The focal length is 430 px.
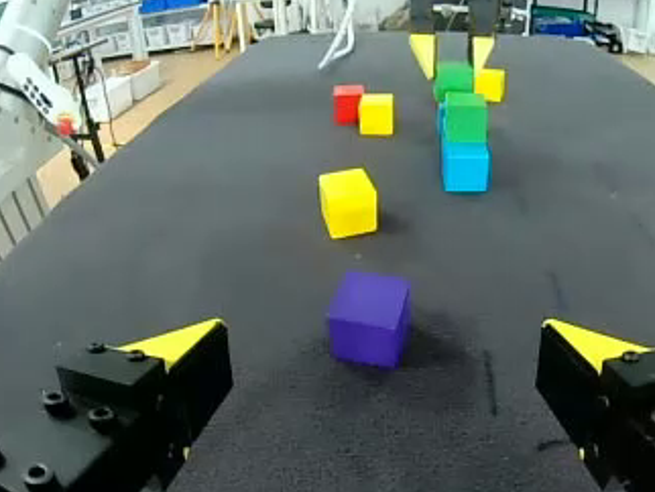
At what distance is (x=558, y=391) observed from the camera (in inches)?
3.45

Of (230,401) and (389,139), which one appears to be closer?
(230,401)

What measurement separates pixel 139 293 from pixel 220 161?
0.547 feet

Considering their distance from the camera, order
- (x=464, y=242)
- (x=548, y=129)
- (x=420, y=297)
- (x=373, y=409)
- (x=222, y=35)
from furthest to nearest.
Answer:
(x=222, y=35) → (x=548, y=129) → (x=464, y=242) → (x=420, y=297) → (x=373, y=409)

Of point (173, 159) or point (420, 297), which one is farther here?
point (173, 159)

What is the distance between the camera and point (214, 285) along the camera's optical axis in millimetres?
244

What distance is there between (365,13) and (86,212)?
4.38 metres

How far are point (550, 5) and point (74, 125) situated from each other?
4.68 metres

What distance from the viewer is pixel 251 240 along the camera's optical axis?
0.903 feet

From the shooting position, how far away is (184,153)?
0.39 metres

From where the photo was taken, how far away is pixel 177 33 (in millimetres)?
4209

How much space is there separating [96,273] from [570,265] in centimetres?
29.7

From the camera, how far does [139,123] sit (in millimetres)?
2636

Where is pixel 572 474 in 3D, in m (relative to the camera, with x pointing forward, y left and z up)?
(0.131, -0.089, -0.095)

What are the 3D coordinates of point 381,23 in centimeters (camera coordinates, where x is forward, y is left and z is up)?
(397.5, -50.6, 228.2)

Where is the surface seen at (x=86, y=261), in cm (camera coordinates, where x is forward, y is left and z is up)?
(26.9, 17.0, -1.7)

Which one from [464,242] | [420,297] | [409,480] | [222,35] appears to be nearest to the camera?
[409,480]

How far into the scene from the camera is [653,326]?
175 mm

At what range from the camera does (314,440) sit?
0.16 metres

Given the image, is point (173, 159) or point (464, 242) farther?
point (173, 159)

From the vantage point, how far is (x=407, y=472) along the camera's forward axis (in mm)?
148

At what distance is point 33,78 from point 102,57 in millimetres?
4920

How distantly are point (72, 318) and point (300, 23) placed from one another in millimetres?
3866
